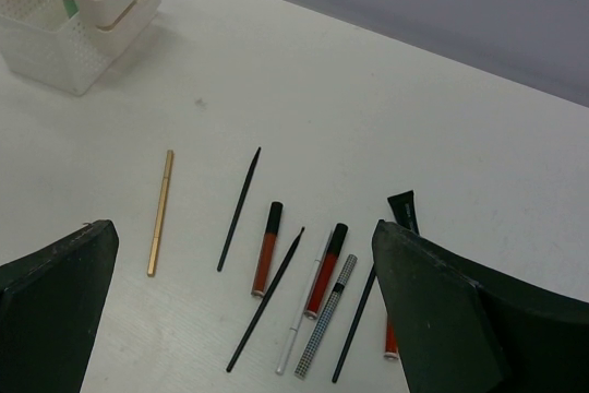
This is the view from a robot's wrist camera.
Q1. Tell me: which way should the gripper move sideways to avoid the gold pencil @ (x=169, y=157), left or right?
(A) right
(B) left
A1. A

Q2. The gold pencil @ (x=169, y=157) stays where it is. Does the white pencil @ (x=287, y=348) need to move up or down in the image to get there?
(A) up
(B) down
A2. A

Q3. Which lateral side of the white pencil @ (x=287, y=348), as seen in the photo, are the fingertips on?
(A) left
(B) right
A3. A

